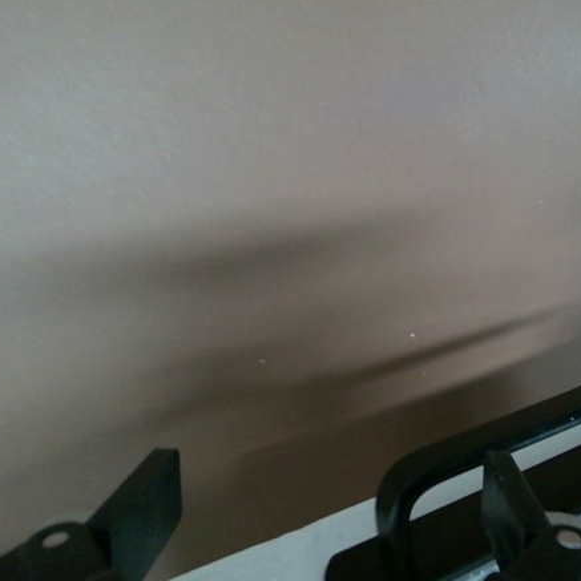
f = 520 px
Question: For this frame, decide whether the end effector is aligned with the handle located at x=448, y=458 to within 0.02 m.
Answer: no

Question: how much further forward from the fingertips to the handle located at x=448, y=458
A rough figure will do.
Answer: 1 in

